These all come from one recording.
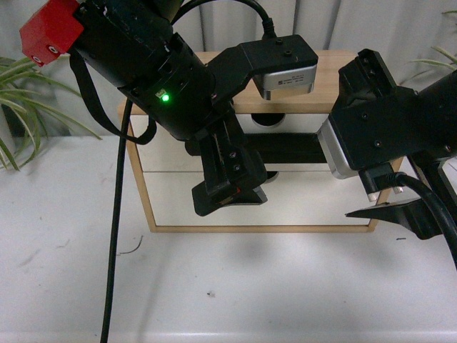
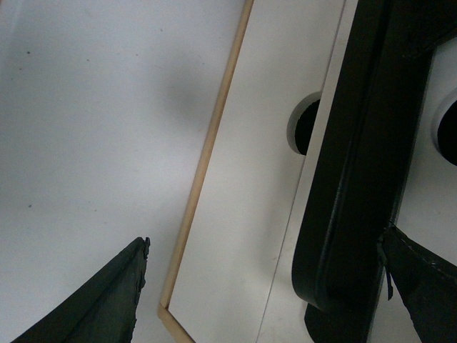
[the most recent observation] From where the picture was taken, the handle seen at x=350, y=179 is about 10.6 centimeters away.
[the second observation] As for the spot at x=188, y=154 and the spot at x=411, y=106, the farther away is the spot at x=188, y=154.
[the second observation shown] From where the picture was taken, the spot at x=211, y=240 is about 22.2 centimeters away.
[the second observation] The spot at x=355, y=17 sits 12.1 centimeters from the camera.
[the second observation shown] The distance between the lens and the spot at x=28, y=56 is 18.9 centimeters.
